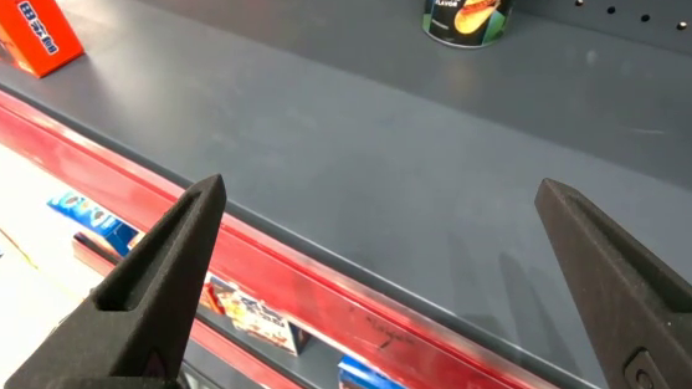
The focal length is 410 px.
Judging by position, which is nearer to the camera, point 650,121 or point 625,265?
point 625,265

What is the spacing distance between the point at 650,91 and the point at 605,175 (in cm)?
10.7

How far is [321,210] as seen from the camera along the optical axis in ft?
0.692

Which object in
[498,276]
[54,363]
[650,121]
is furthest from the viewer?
[650,121]

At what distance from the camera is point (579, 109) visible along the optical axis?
266 millimetres

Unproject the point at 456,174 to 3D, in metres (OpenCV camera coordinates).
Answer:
(0.062, -0.011, 0.227)

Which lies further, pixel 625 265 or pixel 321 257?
pixel 321 257

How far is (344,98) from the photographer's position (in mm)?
265

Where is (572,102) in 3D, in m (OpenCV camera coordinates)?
(0.153, -0.062, 0.271)

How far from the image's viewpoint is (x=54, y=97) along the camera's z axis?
0.251m

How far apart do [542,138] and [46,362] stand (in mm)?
255

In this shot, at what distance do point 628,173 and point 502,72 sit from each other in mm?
109

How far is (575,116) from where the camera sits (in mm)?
262

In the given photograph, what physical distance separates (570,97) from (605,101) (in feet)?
0.080

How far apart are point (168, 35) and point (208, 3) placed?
0.183 ft

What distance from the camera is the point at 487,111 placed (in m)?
0.260

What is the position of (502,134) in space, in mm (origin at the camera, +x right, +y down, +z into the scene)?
(96, -37, 247)

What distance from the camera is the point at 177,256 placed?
8.8 cm

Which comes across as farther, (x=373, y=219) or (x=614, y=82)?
(x=614, y=82)

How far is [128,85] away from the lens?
26.1 cm

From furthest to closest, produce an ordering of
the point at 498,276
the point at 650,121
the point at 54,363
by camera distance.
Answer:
the point at 650,121, the point at 498,276, the point at 54,363

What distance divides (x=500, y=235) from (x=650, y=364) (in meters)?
0.135

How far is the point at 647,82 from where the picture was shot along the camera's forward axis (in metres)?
0.292
